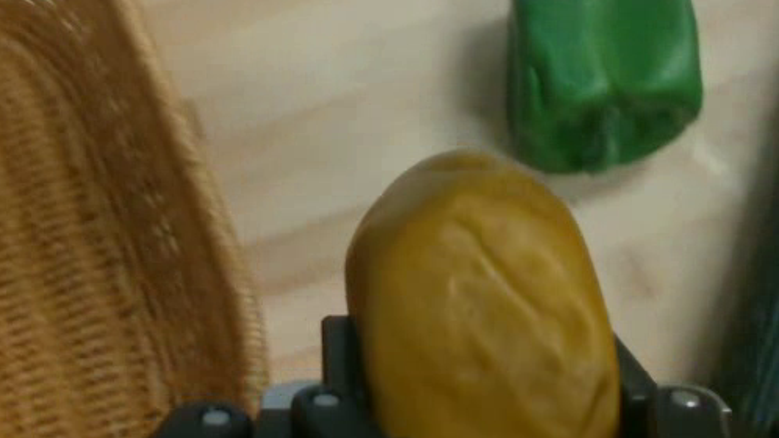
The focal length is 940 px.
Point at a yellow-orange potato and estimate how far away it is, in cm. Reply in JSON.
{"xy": [487, 327], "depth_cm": 14.3}
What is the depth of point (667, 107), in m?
0.328
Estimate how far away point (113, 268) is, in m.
0.372
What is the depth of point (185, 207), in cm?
32.8
